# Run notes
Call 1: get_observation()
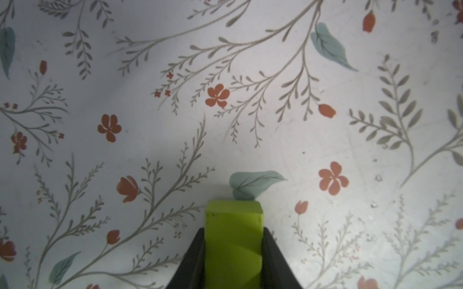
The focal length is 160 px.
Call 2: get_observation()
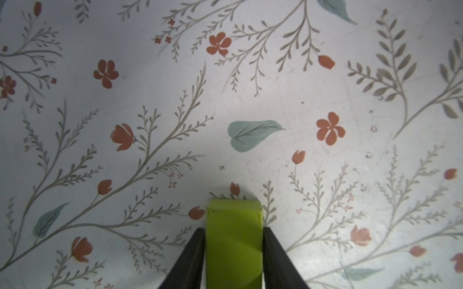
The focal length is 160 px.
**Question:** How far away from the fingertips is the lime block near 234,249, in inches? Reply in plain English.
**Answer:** roughly 0.4 inches

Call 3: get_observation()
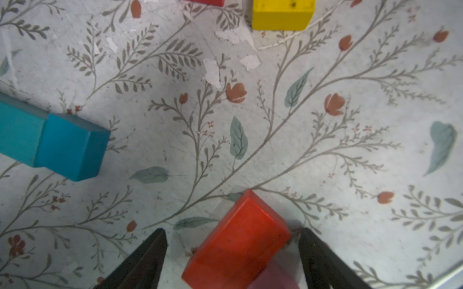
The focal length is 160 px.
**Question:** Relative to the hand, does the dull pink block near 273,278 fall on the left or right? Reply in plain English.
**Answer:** The answer is right.

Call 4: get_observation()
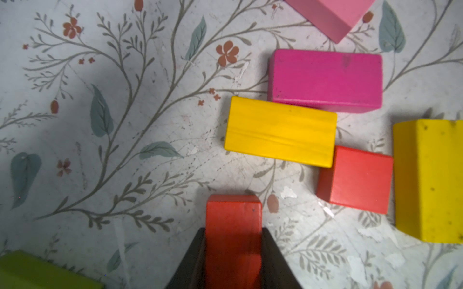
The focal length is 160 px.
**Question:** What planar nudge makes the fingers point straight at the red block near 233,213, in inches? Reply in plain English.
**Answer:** 0.0 inches to the right and 0.8 inches up, roughly.

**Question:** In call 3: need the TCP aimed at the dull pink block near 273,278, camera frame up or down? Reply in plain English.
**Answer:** Down in the wrist-cam view.

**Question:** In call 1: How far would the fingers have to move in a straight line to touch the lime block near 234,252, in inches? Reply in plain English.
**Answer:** I'd put it at 0.6 inches.

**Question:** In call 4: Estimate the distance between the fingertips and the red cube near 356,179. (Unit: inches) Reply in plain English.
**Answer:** 2.9 inches.

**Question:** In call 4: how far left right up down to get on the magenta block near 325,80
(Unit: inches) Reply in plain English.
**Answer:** 2.0 inches to the right and 3.0 inches up.

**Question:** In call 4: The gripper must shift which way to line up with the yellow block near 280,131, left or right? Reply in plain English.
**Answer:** right

